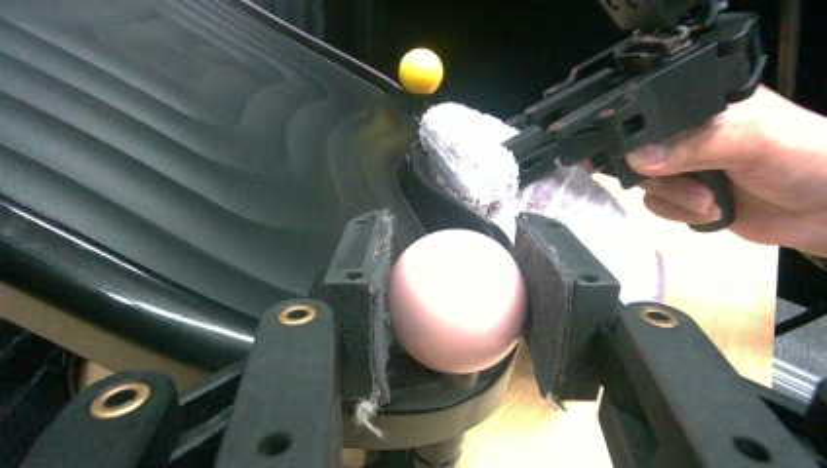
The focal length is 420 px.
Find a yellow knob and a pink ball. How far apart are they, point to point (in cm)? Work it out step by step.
Yellow knob: pixel (420, 65), depth ≈ 28.0 cm
Pink ball: pixel (455, 283), depth ≈ 9.1 cm
Difference across the image ≈ 12.3 cm
Depth difference = 28.0 − 9.1 = 18.9 cm
Distance = √(difference across the image² + depth difference²) = √(12.3² + 18.9²) = 22.5 cm
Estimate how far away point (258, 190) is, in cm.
18.1
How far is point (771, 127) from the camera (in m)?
0.18
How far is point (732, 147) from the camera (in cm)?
18.7
